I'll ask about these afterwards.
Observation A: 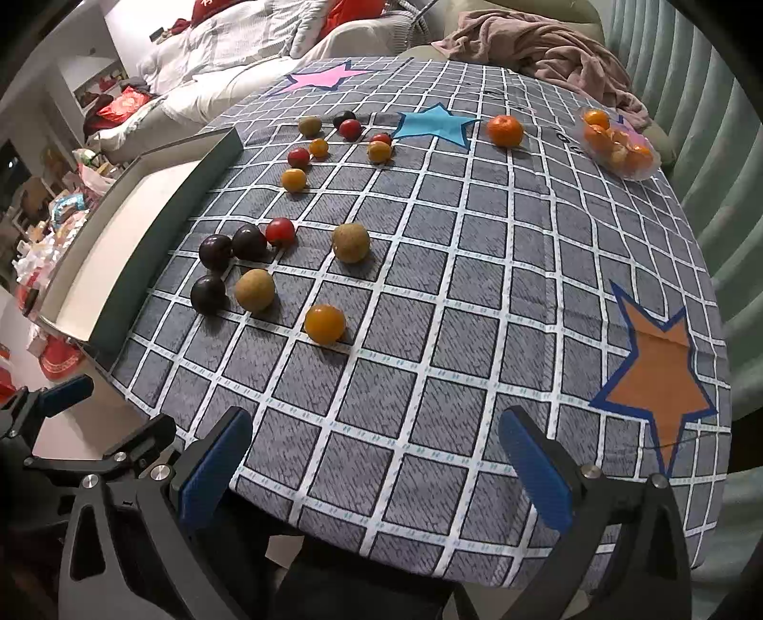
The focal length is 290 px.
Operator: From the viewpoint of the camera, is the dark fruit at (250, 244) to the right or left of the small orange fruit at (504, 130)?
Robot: left
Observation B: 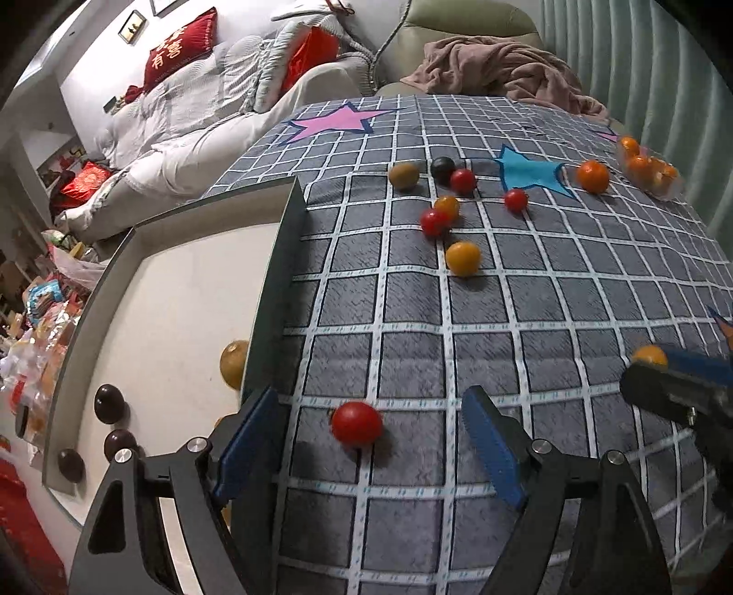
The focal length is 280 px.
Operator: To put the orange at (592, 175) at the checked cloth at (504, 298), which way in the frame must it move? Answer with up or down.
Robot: down
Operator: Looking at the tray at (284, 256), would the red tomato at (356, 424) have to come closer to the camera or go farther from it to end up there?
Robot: farther
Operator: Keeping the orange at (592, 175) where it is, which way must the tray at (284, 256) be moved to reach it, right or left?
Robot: right
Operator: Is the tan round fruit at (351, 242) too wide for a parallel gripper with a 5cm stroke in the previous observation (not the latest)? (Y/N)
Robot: N
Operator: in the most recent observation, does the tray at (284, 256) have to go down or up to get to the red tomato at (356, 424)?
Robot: down
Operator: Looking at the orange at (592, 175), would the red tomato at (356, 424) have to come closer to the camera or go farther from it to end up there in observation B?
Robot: farther
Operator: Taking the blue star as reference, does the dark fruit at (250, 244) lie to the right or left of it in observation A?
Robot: left
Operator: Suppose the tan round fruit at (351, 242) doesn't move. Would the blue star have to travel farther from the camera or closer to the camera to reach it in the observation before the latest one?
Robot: closer
